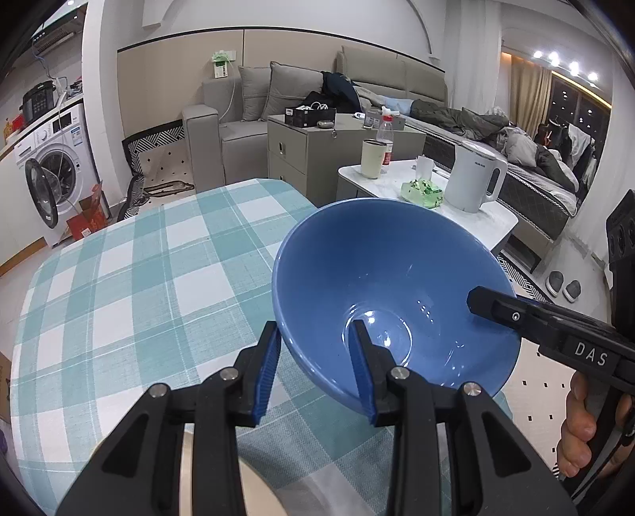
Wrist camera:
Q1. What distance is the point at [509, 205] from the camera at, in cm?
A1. 109.8 cm.

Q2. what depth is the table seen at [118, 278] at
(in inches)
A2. 11.8 in.

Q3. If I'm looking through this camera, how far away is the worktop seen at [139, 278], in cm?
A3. 30.4 cm.

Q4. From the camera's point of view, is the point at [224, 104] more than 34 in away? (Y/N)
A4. Y.

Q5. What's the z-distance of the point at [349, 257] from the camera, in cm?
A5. 19.3 cm.

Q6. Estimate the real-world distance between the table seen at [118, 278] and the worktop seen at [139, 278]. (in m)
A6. 0.046 m.

